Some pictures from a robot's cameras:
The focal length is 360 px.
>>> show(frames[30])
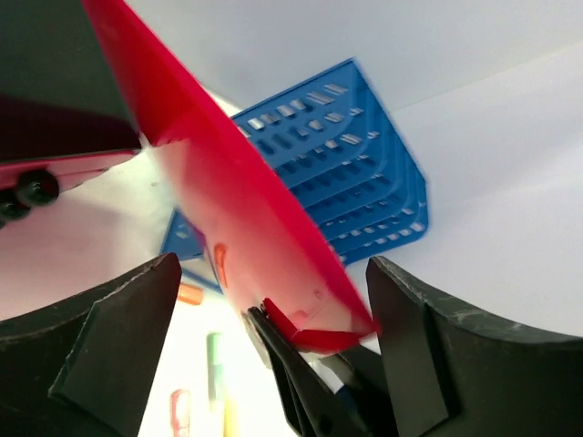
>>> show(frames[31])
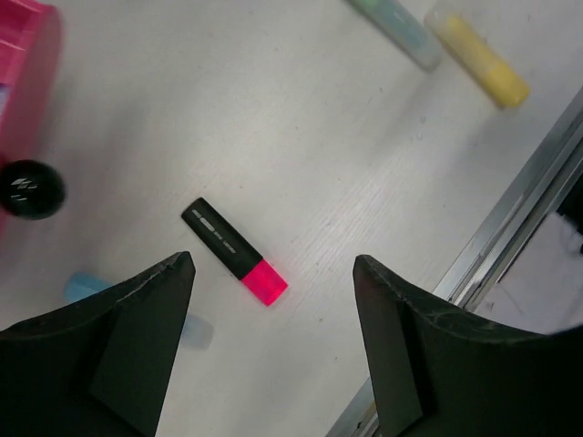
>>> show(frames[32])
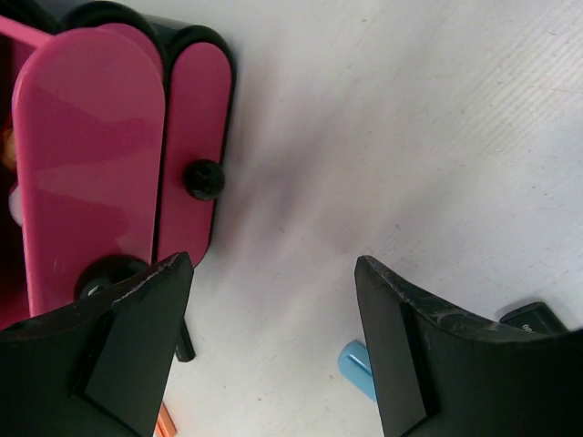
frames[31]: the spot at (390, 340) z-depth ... 98 mm
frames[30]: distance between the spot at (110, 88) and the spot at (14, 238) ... 210 mm
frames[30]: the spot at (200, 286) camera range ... 576 mm
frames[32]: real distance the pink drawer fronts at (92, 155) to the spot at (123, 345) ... 113 mm
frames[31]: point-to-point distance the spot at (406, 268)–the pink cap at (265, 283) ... 132 mm
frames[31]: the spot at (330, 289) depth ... 317 mm
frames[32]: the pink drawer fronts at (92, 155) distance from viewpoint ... 169 mm
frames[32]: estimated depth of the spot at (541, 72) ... 160 mm
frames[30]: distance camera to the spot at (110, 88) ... 306 mm
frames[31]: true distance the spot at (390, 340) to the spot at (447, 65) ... 317 mm
